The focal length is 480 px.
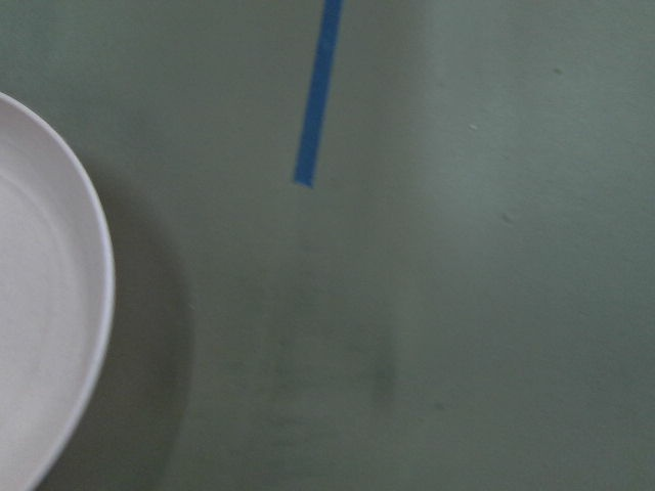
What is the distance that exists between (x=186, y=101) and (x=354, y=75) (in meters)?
0.087

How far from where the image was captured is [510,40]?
0.810ft

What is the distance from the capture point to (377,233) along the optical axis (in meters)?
0.222

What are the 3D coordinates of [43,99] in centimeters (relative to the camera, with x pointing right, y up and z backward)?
(-14.8, 7.7, -24.7)

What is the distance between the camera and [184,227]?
0.226m

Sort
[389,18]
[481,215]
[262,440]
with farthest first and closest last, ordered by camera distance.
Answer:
[389,18]
[481,215]
[262,440]

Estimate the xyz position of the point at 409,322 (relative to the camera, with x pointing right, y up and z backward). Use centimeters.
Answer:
(3.6, -3.3, -21.0)

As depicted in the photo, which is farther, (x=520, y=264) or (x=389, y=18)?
(x=389, y=18)

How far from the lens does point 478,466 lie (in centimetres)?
19.5

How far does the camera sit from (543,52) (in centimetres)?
24.5

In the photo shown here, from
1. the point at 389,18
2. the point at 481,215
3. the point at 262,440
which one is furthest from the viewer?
the point at 389,18

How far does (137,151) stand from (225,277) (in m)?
0.080

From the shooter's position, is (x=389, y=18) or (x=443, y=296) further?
(x=389, y=18)

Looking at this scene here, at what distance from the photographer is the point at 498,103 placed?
0.778 ft

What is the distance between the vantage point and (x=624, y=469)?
0.193 m

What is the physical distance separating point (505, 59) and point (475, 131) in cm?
4.5

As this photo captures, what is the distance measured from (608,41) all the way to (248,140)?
193 mm

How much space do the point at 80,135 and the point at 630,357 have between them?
0.914 feet

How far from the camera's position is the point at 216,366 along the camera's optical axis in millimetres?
209

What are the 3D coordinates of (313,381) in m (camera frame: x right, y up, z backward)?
(-0.006, -0.057, -0.205)

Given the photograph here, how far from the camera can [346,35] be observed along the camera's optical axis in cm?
24.9

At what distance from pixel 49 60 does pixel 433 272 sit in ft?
0.750
